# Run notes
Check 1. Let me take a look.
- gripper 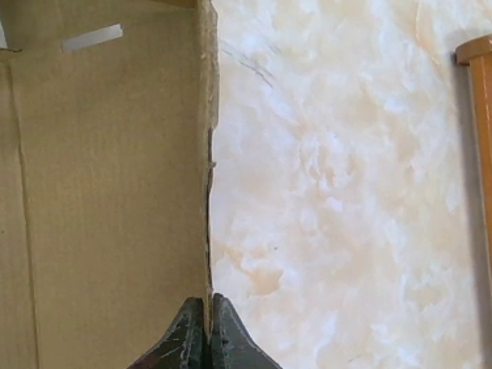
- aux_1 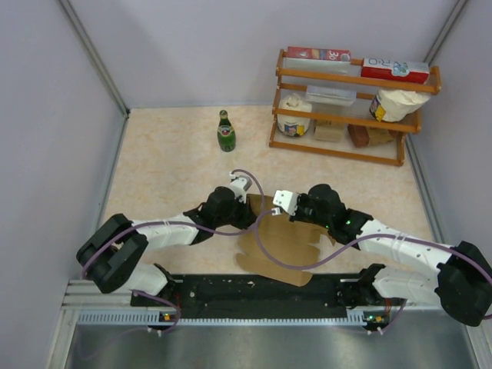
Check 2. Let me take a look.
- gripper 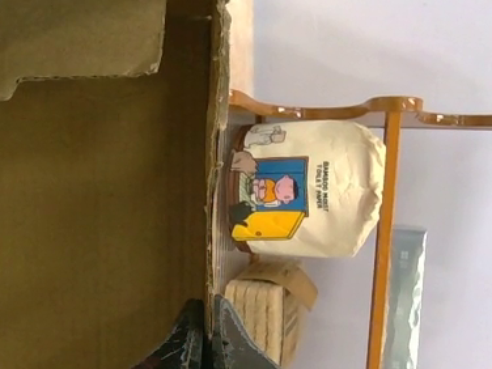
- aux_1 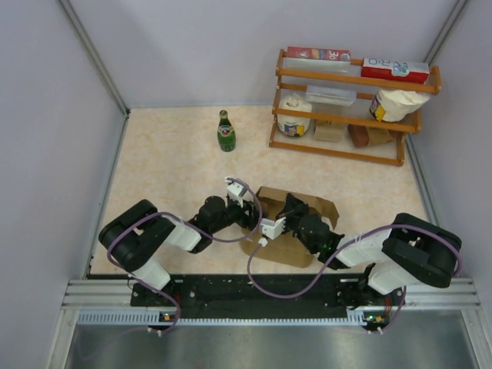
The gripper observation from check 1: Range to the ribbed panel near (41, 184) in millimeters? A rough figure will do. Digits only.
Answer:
207
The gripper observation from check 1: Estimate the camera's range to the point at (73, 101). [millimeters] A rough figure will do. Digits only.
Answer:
209
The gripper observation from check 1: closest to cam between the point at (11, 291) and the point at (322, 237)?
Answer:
point at (11, 291)
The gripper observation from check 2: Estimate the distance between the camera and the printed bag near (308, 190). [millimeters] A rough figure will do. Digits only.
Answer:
426
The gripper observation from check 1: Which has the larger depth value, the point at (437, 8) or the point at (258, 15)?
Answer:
point at (437, 8)
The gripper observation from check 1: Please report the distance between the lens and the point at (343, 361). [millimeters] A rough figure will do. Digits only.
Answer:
298
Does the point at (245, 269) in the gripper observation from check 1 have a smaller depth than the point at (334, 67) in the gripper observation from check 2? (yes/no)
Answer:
Yes.
